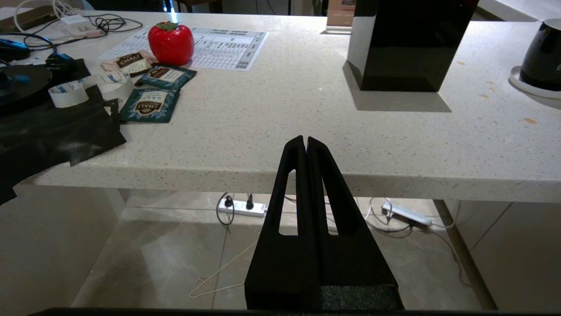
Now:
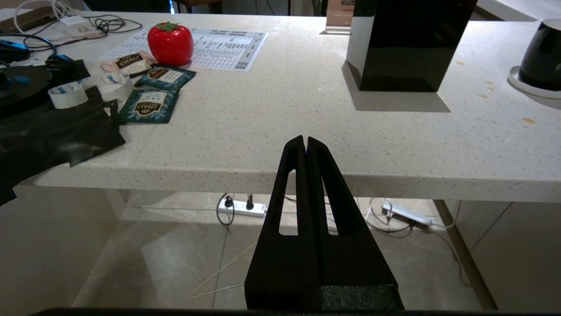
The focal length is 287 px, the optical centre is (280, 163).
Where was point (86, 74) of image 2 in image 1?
[87, 73]
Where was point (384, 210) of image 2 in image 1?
[384, 210]
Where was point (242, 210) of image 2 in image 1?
[242, 210]
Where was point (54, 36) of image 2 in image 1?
[54, 35]
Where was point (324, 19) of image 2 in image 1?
[325, 19]
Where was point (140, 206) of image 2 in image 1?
[140, 206]
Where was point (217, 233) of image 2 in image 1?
[216, 233]
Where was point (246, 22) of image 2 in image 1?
[246, 21]
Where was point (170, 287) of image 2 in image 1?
[170, 287]
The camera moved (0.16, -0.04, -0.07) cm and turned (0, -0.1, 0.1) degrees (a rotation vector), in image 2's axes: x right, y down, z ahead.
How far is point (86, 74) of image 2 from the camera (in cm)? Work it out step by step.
In image 1: (87, 73)
Lens distortion: small
With the camera's turn undone = (87, 73) rotated by (0, 0.1, -0.1) degrees = (88, 73)
Parallax in x = 88 − 86 = 2 px, too small to triangulate
Estimated depth ≈ 50.5 cm
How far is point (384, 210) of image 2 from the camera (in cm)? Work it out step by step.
In image 1: (384, 210)
Lens distortion: small
With the camera's turn undone = (384, 210) rotated by (0, 0.1, -0.1) degrees = (385, 210)
Parallax in x = 385 − 384 = 1 px, too small to triangulate
Estimated depth ≈ 136.4 cm
